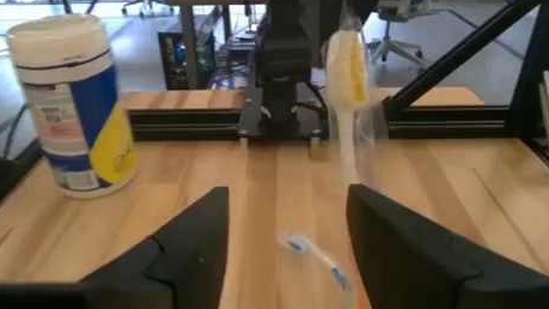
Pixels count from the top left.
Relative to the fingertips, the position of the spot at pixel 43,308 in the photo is lower.
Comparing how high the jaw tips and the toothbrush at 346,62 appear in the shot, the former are lower.
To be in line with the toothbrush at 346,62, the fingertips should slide 1.0 inches to the right.
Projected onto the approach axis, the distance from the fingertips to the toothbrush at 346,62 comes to 2.2 inches.
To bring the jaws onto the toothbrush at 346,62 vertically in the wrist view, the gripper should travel 1.1 inches up.
